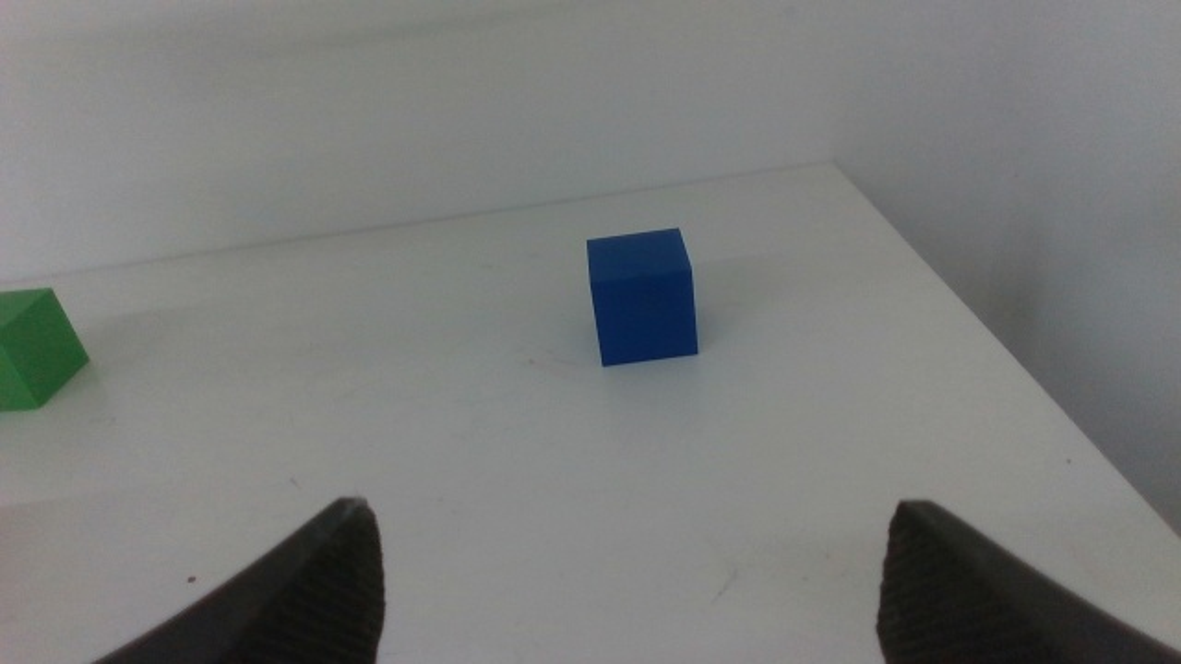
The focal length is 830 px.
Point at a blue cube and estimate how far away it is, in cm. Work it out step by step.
Pixel: (641, 270)
Edge pixels: (635, 235), (652, 359)
Span in the image = sqrt((652 - 635)**2 + (359 - 235)**2) = 125 px
Physical span ~ 6.7 cm
Distance = focal length * physical span / span in the image = 830 * 6.7 / 125 = 44.5 cm
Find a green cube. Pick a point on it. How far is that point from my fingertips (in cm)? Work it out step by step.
Where the fingertips would meet: pixel (637, 552), depth ~ 11.9 cm
Green cube: pixel (43, 356), depth ~ 47.4 cm
Forward = object depth - fingertip depth = 47.4 - 11.9 = 35.5 cm
Right of the fingertips ~ -31.6 cm
Down from the fingertips ~ -1.6 cm
Distance = sqrt(forward**2 + right**2 + down**2) = sqrt(35.5**2 + (-31.6)**2 + (-1.6)**2) = 47.6 cm
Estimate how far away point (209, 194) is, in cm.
62.5
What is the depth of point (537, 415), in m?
0.409
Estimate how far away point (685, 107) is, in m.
0.609
